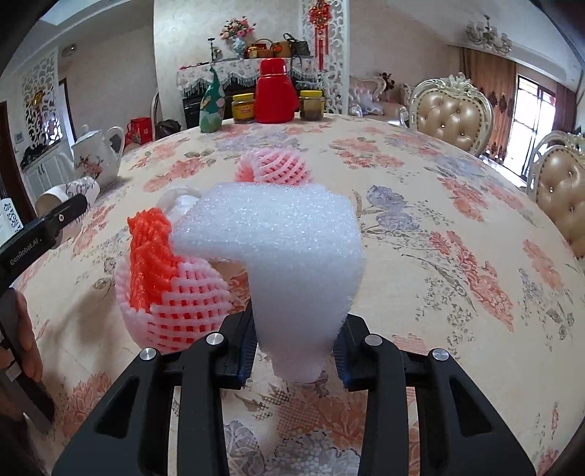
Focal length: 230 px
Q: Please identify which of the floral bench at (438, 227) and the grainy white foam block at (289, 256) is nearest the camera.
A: The grainy white foam block
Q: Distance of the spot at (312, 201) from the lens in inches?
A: 3.4 inches
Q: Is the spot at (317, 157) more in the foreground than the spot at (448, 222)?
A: No
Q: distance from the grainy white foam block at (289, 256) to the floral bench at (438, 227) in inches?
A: 10.2 inches
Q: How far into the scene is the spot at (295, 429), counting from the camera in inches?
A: 3.9 inches
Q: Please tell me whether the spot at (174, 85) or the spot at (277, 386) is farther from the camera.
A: The spot at (174, 85)
